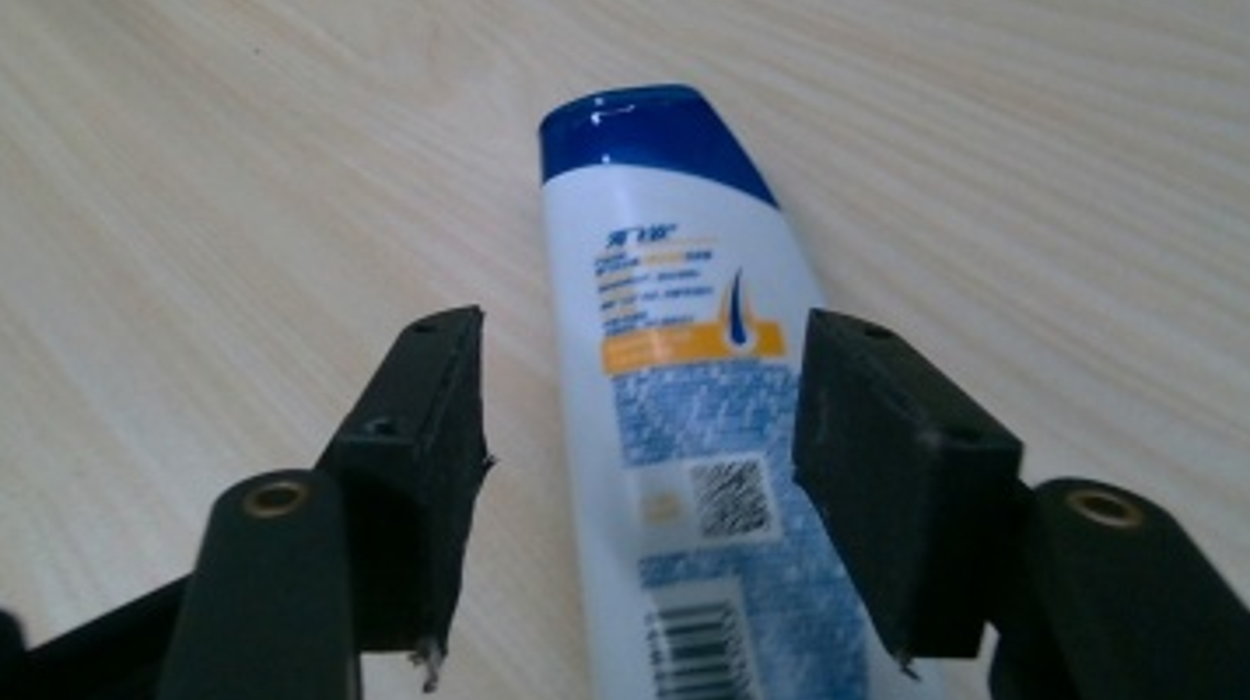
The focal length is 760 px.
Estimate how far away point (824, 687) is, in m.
0.117
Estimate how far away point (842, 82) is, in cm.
21.1
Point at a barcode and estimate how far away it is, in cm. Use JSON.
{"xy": [698, 652], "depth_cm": 11.9}
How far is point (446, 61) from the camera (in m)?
0.234
